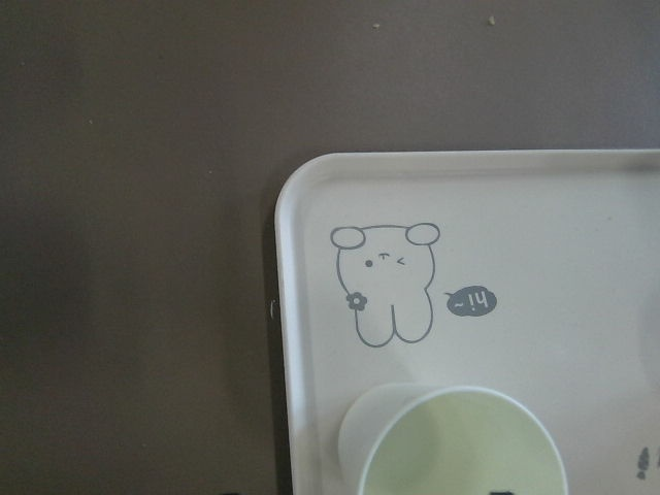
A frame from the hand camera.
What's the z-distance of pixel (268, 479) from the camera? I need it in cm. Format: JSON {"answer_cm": 23}
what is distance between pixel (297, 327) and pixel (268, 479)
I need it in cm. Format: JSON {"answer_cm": 7}
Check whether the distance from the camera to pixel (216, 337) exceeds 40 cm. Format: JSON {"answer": false}
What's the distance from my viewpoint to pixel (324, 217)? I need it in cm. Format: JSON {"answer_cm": 25}
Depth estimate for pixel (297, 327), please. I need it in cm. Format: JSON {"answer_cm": 24}
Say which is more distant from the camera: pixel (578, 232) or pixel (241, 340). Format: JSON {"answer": "pixel (578, 232)"}
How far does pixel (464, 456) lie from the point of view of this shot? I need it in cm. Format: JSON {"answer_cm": 24}
